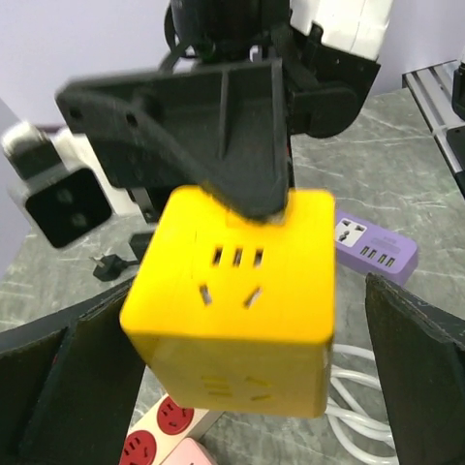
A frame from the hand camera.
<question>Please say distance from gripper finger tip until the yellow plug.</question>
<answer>Roughly 2 inches</answer>
